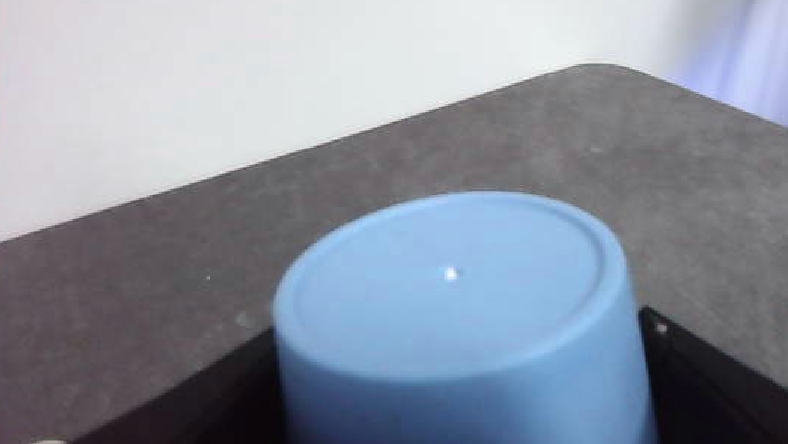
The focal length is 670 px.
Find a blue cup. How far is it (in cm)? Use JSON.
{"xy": [462, 362], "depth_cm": 8.7}
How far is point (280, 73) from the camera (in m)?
0.599
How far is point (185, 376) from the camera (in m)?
0.412
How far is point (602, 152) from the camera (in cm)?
65.2
